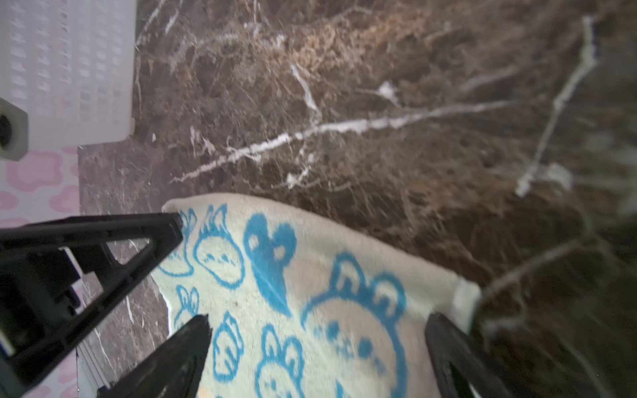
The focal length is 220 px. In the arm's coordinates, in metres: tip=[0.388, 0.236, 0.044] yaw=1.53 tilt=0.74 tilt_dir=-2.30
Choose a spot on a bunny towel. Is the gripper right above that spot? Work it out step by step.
Bunny towel: pixel (319, 303)
Going straight down, the gripper lands at: (346, 300)
Gap right in the image ≈ -0.016 m
Gap up in the image ≈ -0.006 m
Image right, in the arm's axes = (cos(yaw), sin(yaw)) = (cos(1.53), sin(1.53)) = (0.041, 0.999)
Image up, in the arm's axes = (-sin(yaw), cos(yaw)) = (-0.999, 0.041)
Move = gap right · image right + gap up · image up = -0.016 · (0.041, 0.999) + (-0.006) · (-0.999, 0.041) = (0.005, -0.016) m
New position = tip + move = (0.388, 0.236) + (0.005, -0.016) = (0.393, 0.220) m
Distance to move = √(0.005² + (-0.016)²) = 0.017 m
Lined up (within 0.02 m)? 0.017 < 0.02, so yes
